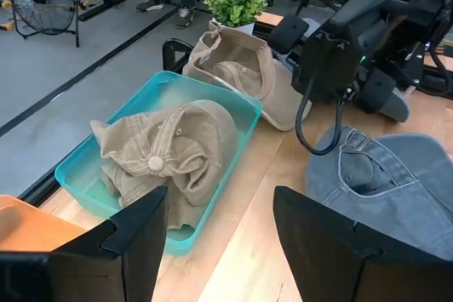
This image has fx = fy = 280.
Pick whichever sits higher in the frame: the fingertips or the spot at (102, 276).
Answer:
The fingertips.
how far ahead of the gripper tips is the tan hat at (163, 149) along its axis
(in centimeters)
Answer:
18.0 cm.
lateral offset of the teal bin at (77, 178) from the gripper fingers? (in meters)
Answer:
0.160 m to the left.
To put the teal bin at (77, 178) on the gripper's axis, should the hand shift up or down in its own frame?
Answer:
Down.
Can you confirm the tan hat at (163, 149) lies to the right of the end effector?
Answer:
No.
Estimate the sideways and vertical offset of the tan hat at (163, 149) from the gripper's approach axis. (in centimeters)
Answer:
3.9 cm to the left; 4.3 cm down.
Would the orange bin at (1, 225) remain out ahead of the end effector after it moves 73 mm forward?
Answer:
Yes.
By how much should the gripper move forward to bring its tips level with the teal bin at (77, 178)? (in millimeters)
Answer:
235 mm.
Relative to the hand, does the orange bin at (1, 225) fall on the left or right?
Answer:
Left.
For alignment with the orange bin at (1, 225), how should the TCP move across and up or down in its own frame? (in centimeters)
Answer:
22.9 cm to the left; 13.3 cm down.
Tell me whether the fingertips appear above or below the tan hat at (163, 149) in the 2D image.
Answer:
Below.
